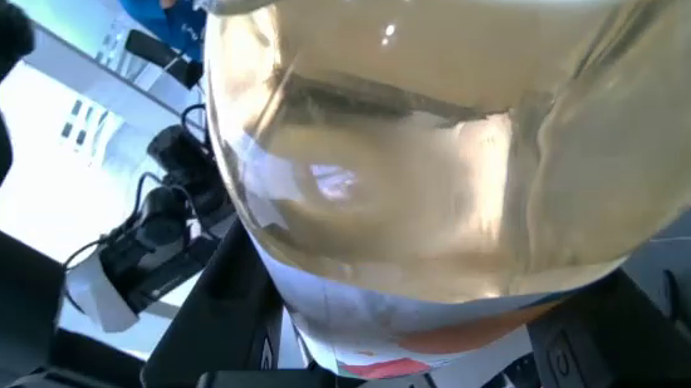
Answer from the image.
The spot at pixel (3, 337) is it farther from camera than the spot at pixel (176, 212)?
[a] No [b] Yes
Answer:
a
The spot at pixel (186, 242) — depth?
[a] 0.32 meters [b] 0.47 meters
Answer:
b
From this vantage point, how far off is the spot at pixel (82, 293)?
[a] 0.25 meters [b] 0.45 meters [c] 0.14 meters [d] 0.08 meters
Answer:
b
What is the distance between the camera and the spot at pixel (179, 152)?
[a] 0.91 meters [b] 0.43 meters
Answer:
b
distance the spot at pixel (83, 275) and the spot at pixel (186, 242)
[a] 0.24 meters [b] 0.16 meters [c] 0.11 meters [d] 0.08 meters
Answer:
c
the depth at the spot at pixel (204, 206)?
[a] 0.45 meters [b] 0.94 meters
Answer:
a
